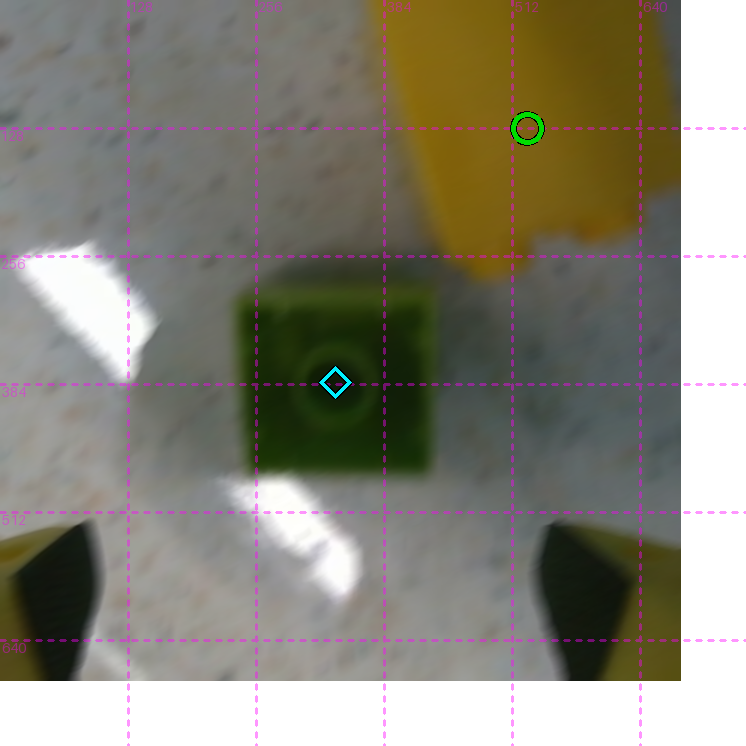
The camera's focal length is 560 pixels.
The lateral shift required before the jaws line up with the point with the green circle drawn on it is 2.6cm to the right.
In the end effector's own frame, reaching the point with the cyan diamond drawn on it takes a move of 0.3cm to the right, 2.5cm up and 1.4cm forward.
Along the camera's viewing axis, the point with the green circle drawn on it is 7.0cm out.
